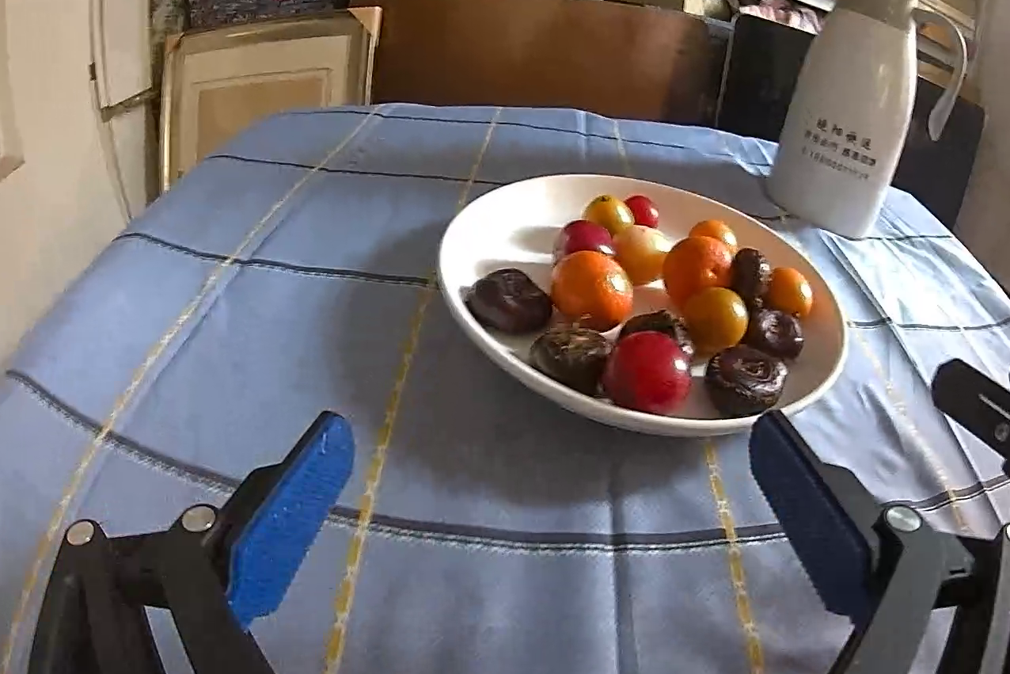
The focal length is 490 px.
[request] is the small red tomato at (647, 369) over 2 inches wide
(yes/no)
[reply] No
[request] Compute the depth of the big orange at (590, 283) in camera coordinates.
[reply] 9.8 inches
